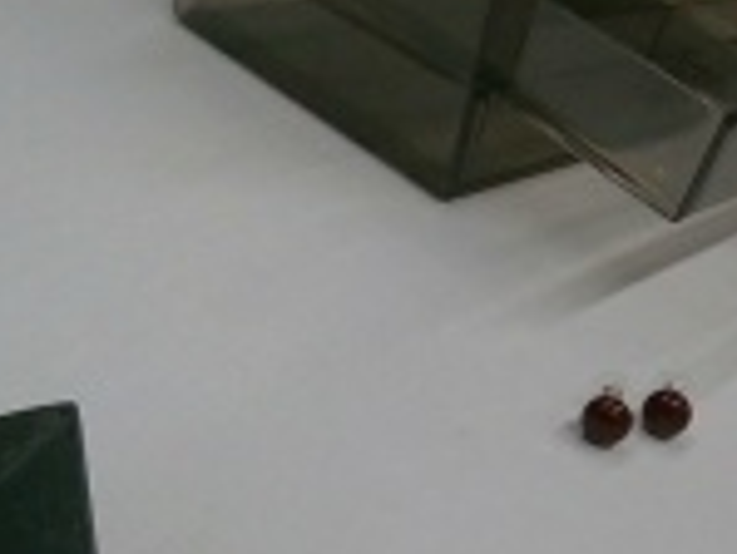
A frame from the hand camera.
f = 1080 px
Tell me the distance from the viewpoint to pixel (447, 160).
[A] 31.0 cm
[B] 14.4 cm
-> [A]
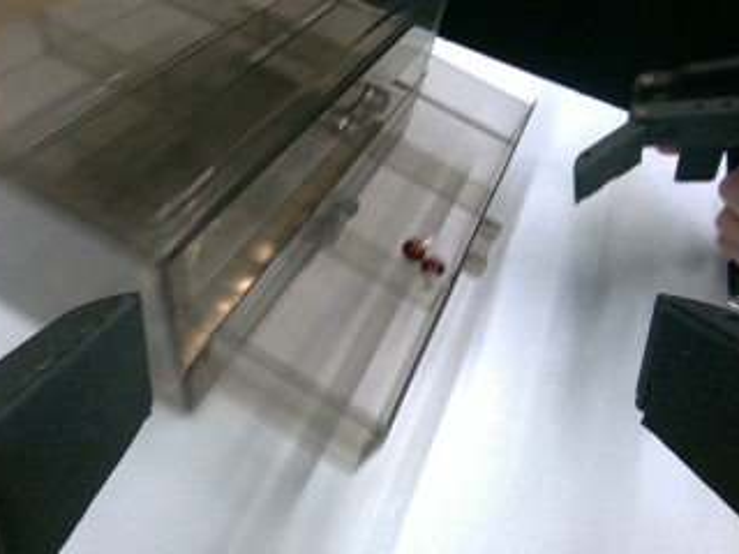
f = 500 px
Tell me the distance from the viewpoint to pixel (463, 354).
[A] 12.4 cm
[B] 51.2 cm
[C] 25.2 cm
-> [C]
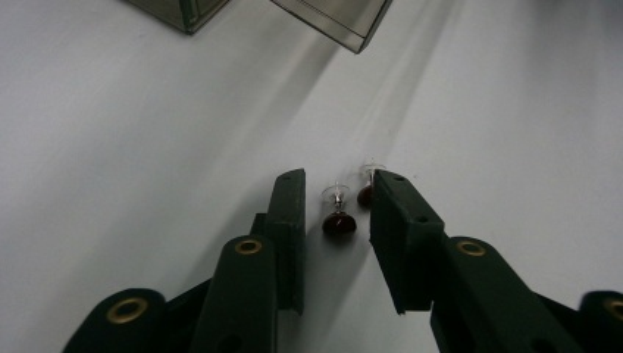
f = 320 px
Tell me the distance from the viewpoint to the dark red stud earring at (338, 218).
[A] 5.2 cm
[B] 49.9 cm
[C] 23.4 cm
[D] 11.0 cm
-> [D]
